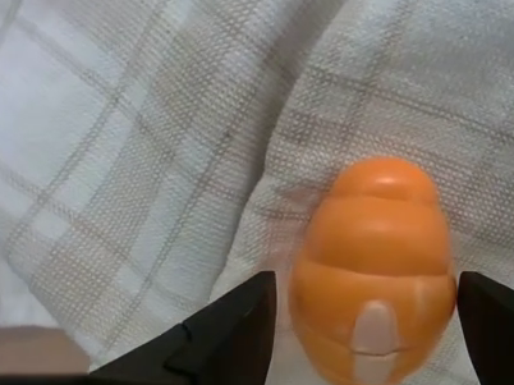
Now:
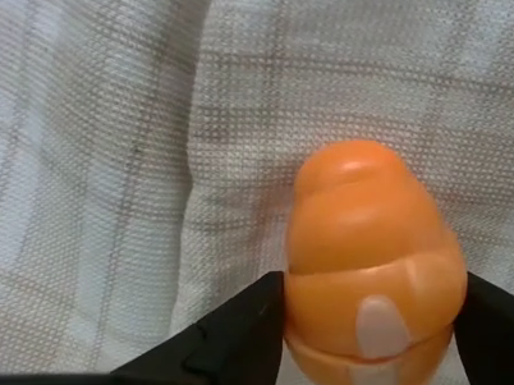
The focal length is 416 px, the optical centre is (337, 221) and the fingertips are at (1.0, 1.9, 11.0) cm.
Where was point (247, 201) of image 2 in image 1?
[307, 198]
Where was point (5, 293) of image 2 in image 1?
[70, 232]
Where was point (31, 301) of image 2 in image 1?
[90, 244]
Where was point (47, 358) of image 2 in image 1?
[92, 299]
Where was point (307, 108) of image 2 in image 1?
[381, 133]
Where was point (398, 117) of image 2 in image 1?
[456, 158]
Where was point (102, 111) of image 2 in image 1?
[209, 96]
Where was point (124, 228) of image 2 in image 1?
[197, 199]
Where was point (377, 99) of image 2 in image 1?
[443, 139]
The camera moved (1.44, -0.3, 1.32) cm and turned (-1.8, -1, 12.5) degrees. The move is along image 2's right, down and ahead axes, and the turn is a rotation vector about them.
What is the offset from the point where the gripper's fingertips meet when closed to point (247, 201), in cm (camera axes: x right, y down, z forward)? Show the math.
In image 1: (307, 198)
Lens distortion: small
With the camera's turn undone = (307, 198) rotated by (1.8, 1, -12.5) degrees = (308, 191)
Parallax in x = 308 - 247 = 61 px
Pixels from centre = 308 - 337 = -29 px
Depth = (focal length * move right - pixels from centre * move ahead) / parallax = (416 * 1.44 - (-29) * 1.32) / 61 = (599.04 - (-38.28)) / 61 = 637.32 / 61 = 10.4 cm
Right of the camera = (x - centre x) * depth / focal length = (247 - 337) * 10.4 / 416 = -2.2 cm
Down from the camera = (y - centre y) * depth / focal length = (201 - 221) * 10.4 / 416 = -0.5 cm
From the fingertips = (right, down, depth) - fingertips = (-2.2, -0.5, 10.4) - (1.0, 1.9, 11.0) = (-3.2, -2.4, -0.6) cm
Between the fingers? no
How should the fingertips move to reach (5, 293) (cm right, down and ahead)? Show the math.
In image 1: (70, 232)
Lens distortion: small
With the camera's turn undone = (70, 232) rotated by (1.8, 1, -12.5) degrees = (88, 275)
Parallax in x = 88 - 5 = 83 px
Pixels from centre = 88 - 337 = -249 px
Depth = (focal length * move right - pixels from centre * move ahead) / parallax = (416 * 1.44 - (-249) * 1.32) / 83 = (599.04 - (-328.68)) / 83 = 927.72 / 83 = 11.2 cm
Right of the camera ~ -9.1 cm
Down from the camera ~ 2.0 cm
From the fingertips = (right, down, depth) - fingertips = (-9.1, 2.0, 11.2) - (1.0, 1.9, 11.0) = (-10.1, 0.1, 0.2) cm
Between the fingers? no
